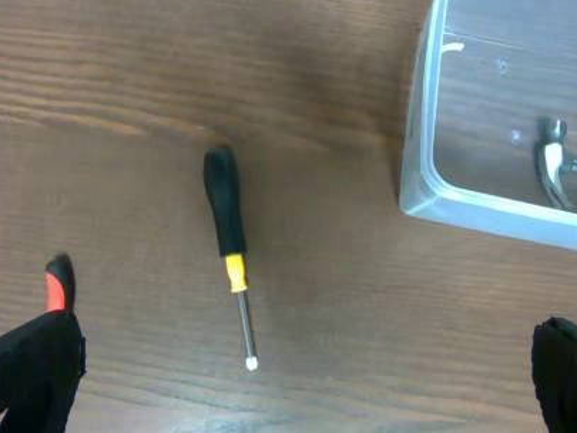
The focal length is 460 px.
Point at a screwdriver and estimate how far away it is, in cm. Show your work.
Location: (222, 183)
Edge pixels: (216, 147), (248, 370)
Size in the image = sqrt((248 - 216)**2 + (370 - 147)**2) = 225 px
Actual size ~ 15.2 cm
Depth = focal length * actual size / size in the image = 460 * 15.2 / 225 = 31.1 cm
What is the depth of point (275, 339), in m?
0.306
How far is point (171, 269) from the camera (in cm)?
31.4
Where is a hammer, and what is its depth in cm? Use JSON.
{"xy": [557, 163], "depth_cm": 34.7}
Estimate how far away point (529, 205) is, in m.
0.241
